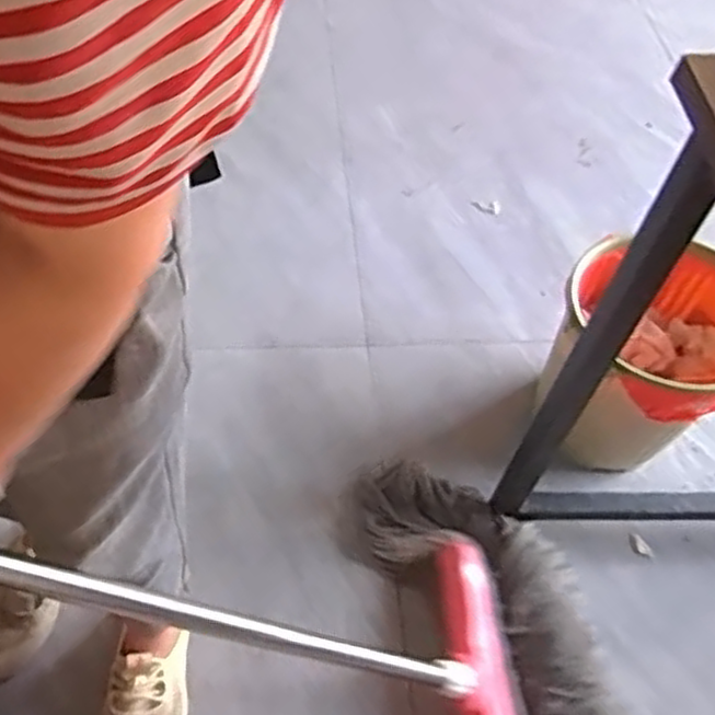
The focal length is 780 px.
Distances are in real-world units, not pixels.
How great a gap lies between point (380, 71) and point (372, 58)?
0.126 ft

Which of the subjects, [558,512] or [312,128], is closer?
[558,512]

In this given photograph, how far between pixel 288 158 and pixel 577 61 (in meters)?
0.736

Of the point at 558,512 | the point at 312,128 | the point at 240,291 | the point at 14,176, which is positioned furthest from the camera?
the point at 312,128

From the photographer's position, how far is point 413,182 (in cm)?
159.9

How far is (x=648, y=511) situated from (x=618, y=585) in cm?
11.1

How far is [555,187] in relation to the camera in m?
1.599

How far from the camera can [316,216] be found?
153.3 cm

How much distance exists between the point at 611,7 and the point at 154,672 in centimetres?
185.4

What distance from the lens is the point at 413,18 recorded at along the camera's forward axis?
1.840 meters

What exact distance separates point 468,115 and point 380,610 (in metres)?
1.089

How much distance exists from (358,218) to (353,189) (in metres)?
0.085

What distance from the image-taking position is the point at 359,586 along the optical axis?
3.619 ft

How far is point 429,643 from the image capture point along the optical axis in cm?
106.5

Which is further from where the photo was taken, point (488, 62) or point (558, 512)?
point (488, 62)

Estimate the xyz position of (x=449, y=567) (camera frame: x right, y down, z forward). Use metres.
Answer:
(0.116, 0.276, 1.074)

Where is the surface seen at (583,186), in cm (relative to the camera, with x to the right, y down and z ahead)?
(43.0, -33.6, 160.4)

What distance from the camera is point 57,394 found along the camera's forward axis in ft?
1.137

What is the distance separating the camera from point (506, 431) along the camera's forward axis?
1263 millimetres

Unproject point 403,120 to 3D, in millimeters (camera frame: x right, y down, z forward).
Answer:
(92, -508, 1696)

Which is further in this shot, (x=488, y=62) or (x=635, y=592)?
(x=488, y=62)

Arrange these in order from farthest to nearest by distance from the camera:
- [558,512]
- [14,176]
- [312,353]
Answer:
[312,353], [558,512], [14,176]

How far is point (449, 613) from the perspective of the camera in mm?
1047
